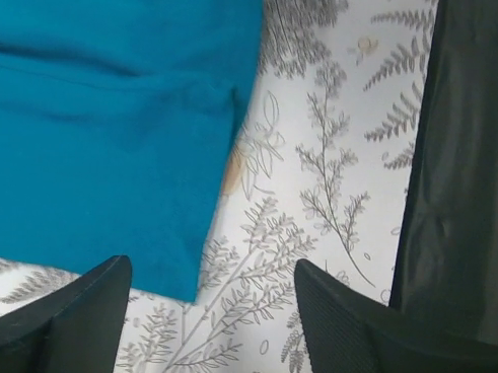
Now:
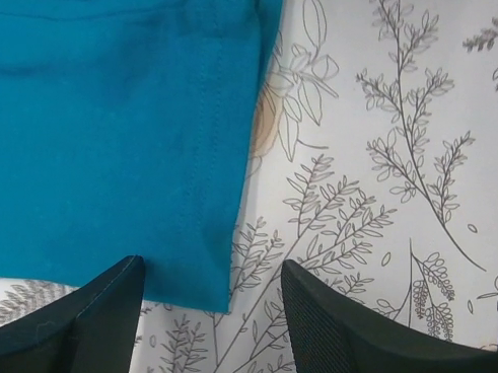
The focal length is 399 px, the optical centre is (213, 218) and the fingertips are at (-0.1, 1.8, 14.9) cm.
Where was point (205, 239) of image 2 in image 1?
[183, 248]
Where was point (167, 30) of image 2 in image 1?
[173, 105]
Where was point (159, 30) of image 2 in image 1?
[168, 104]
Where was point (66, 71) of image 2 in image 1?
[100, 122]
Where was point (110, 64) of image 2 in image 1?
[131, 121]
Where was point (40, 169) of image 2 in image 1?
[69, 187]
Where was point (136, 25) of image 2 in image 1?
[153, 99]
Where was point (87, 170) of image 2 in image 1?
[105, 191]
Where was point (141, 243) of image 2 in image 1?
[137, 245]
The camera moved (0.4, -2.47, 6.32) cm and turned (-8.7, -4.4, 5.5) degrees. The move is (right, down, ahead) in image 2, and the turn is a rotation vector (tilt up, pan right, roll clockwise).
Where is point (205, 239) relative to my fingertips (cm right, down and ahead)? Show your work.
Same point in image 1: (183, 248)
Lens distortion: small
Corrected for the turn = (183, 248) rotated by (8.7, 4.4, -5.5) degrees = (214, 189)
Shift in y = 189 - 239 = -50 px
Pixels from centre = 189 - 218 = -29 px
Depth = (focal length * move down - pixels from centre * move ahead) / shift = (399 * (-2.47) - (-29) * 6.32) / (-50) = (-985.53 - (-183.28)) / (-50) = -802.25 / (-50) = 16.0 cm
Right of the camera = (x - centre x) * depth / focal length = (205 - 213) * 16.0 / 399 = -0.3 cm
Down from the camera = (y - centre y) * depth / focal length = (239 - 218) * 16.0 / 399 = 0.8 cm
From the fingertips = (right, down, depth) - fingertips = (-0.3, 0.8, 16.0) - (-0.1, 1.8, 14.9) = (-0.2, -1.0, 1.1) cm
Between the fingers? maybe
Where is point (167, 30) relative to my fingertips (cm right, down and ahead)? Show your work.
Same point in image 1: (173, 105)
Lens distortion: small
Corrected for the turn = (173, 105) rotated by (8.7, 4.4, -5.5) degrees = (188, 40)
Shift in x = 188 - 167 = 21 px
Pixels from centre = 188 - 213 = -25 px
Depth = (focal length * move right - pixels from centre * move ahead) / shift = (399 * 0.4 - (-25) * 6.32) / 21 = (159.6 - (-158)) / 21 = 317.6 / 21 = 15.1 cm
Right of the camera = (x - centre x) * depth / focal length = (167 - 213) * 15.1 / 399 = -1.7 cm
Down from the camera = (y - centre y) * depth / focal length = (30 - 218) * 15.1 / 399 = -7.1 cm
From the fingertips = (right, down, depth) - fingertips = (-1.7, -7.1, 15.1) - (-0.1, 1.8, 14.9) = (-1.6, -8.9, 0.2) cm
Between the fingers? no
